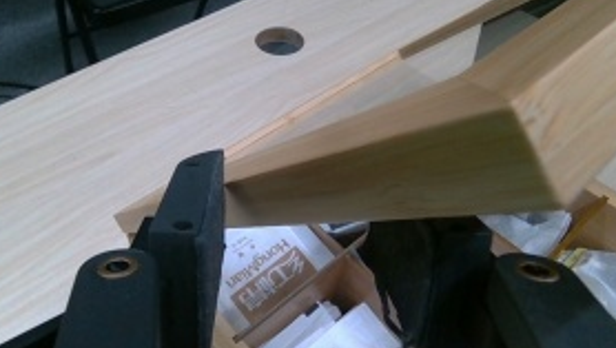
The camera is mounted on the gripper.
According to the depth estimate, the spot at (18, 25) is 59.6 inches from the camera.
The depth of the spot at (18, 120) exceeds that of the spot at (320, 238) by 5.2 inches.
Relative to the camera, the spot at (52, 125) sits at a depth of 15.2 inches.
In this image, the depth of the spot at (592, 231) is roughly 11.7 inches.
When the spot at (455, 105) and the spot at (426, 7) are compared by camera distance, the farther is the spot at (426, 7).
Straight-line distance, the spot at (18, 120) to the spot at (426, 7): 17.1 inches.
